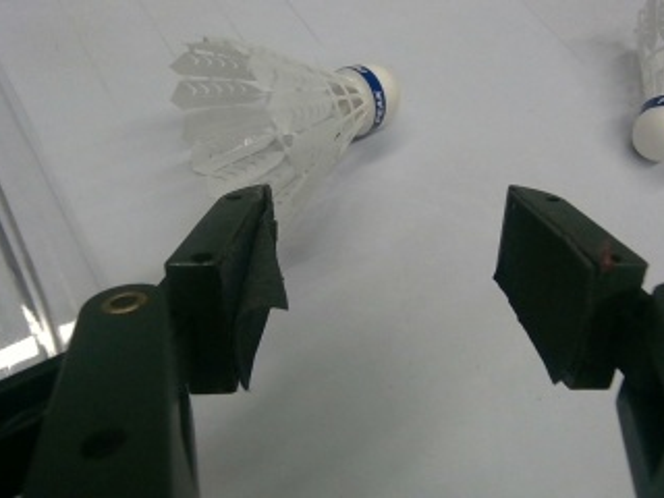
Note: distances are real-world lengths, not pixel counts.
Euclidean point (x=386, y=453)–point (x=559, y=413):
62 millimeters
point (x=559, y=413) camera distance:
147 millimeters
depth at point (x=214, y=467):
132 millimeters
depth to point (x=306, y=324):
152 millimeters
